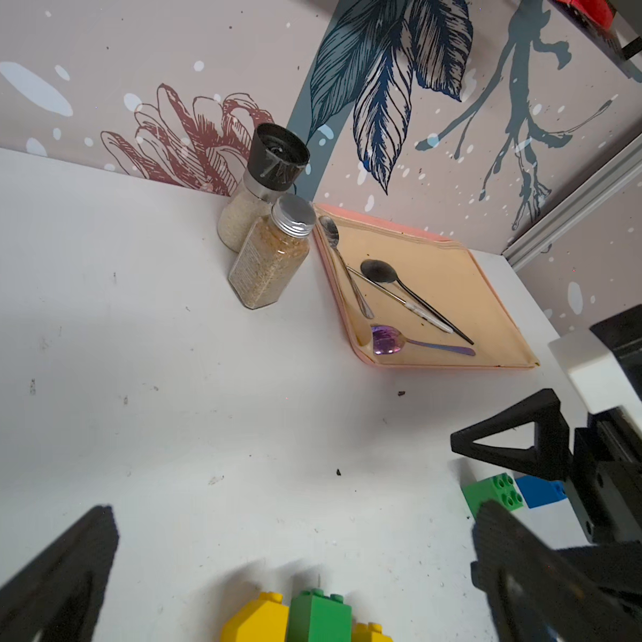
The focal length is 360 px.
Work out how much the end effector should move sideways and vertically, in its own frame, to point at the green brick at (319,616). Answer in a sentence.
It's 1.8 centimeters to the right and 18.2 centimeters down.
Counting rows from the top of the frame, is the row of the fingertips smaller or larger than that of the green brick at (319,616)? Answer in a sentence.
The row number is smaller for the fingertips.
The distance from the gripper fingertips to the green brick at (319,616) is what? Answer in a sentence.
The gap is 19.3 centimeters.
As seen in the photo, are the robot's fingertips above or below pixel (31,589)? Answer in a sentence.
In the photo, the robot's fingertips are above pixel (31,589).
